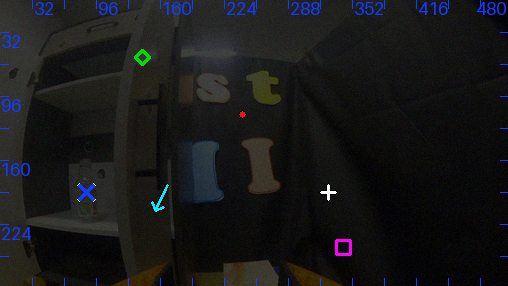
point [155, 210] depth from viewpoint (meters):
0.304
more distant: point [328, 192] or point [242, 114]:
point [242, 114]
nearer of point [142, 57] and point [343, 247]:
point [142, 57]
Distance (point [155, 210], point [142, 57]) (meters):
0.269
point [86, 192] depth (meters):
0.462
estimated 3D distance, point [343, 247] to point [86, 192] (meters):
1.002
